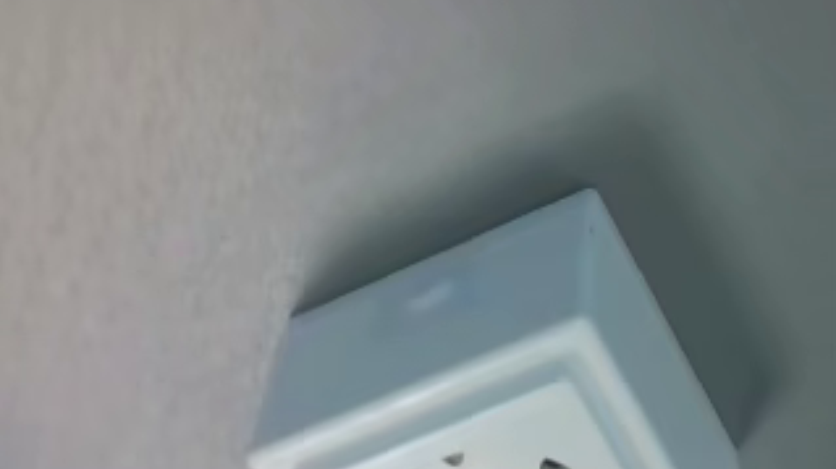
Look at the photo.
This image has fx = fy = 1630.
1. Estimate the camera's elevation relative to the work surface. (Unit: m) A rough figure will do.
0.26 m
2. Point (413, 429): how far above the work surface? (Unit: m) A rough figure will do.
0.05 m
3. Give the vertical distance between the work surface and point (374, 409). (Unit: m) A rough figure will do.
0.04 m
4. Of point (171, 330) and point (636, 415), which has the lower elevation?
point (171, 330)
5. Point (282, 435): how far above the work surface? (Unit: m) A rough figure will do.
0.04 m
